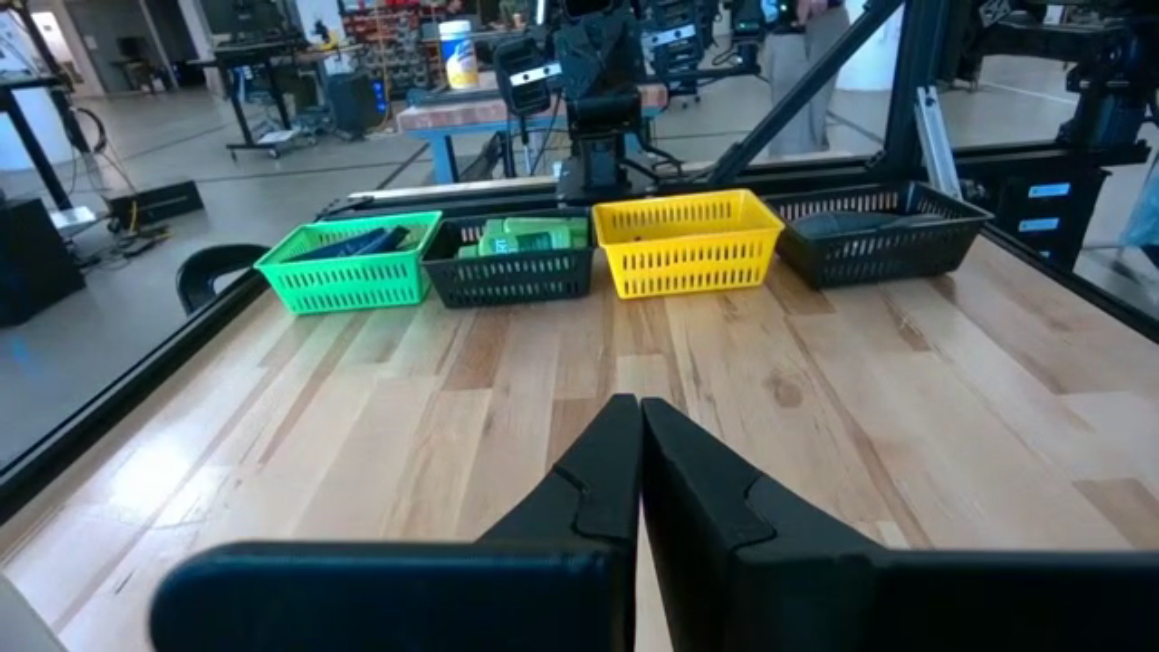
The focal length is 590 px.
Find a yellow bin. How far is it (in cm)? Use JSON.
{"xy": [690, 243], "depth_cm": 48.2}
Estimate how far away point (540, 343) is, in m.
0.468
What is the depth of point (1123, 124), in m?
0.677
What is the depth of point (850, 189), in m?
0.558
